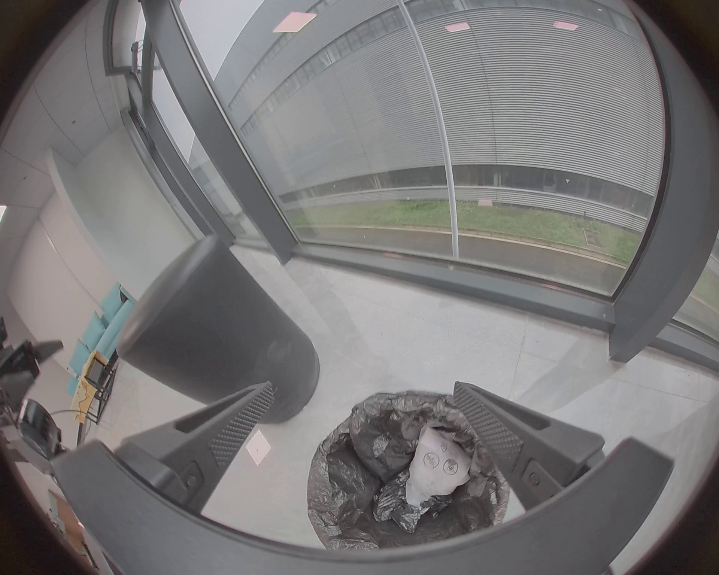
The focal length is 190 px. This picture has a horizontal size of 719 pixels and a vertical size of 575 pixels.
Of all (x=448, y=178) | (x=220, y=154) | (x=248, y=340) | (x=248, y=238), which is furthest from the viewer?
(x=248, y=238)

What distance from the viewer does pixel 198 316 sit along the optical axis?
9.63 inches

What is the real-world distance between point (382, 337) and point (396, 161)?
0.49 m

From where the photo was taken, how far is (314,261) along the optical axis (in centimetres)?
99.3

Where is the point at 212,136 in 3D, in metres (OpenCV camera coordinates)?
(-0.660, -0.690, 0.603)

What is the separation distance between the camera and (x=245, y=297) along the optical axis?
33.5 centimetres

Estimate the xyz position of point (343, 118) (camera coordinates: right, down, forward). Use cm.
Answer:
(-4.1, -47.1, 43.0)

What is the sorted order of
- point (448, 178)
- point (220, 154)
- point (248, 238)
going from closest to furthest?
point (448, 178), point (220, 154), point (248, 238)

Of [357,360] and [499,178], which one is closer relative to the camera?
[499,178]

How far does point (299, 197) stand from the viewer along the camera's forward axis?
805 mm

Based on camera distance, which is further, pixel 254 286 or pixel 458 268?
pixel 458 268

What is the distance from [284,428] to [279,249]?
0.88 metres

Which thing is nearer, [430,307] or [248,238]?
[430,307]

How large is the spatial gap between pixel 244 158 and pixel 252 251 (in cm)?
91.6

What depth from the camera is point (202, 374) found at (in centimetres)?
25.8

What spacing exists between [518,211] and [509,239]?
3.30 inches

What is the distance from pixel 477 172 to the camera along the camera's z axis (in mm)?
363

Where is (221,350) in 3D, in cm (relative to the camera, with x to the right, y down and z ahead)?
(-23.1, 10.4, 27.9)

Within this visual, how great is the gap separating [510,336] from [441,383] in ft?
0.72

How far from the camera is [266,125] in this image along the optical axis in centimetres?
56.8

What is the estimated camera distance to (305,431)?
425 mm

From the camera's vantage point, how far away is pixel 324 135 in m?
0.50

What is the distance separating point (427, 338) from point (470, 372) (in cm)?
14.3
